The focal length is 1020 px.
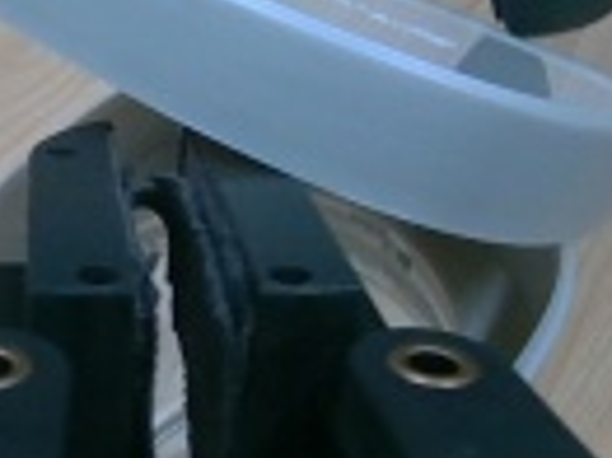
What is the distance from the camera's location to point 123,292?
0.08m

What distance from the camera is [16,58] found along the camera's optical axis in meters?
0.33

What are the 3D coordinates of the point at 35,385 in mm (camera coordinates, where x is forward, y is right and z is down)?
(70, -19, 11)

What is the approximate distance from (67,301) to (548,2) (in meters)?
0.10

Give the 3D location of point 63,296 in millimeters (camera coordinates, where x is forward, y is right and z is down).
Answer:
(78, -19, 5)

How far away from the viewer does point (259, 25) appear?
0.335ft

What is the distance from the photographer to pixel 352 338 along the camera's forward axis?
0.274ft

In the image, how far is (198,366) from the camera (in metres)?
0.09

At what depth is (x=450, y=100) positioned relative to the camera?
10.4 centimetres

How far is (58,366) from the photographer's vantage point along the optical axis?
0.238 ft

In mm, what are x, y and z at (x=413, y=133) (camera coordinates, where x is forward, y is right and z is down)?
(105, 10, -9)

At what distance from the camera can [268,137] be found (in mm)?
105

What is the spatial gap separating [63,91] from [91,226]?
23.9cm

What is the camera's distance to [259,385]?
8.3 centimetres
